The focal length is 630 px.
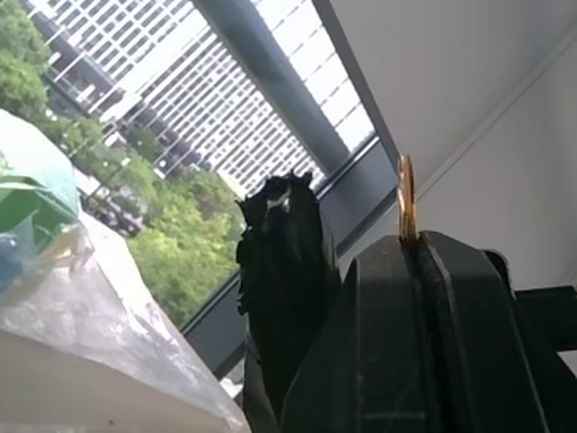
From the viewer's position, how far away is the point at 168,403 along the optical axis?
605 mm

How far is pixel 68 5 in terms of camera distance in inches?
47.93

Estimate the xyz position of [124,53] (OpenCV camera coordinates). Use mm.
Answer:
(-332, -335, 1312)

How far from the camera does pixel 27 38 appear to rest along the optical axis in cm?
121.7

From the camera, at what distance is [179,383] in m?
0.655

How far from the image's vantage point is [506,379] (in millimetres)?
60

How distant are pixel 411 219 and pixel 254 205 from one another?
0.033 m

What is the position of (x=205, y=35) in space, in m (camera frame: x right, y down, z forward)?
(-0.179, -0.396, 1.385)

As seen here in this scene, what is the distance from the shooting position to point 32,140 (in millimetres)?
575

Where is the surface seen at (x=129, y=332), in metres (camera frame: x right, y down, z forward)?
(-0.157, 0.116, 0.639)

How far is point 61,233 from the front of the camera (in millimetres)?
503

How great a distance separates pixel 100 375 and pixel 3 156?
0.202 m

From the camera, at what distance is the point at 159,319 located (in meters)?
0.727

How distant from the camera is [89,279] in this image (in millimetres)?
625
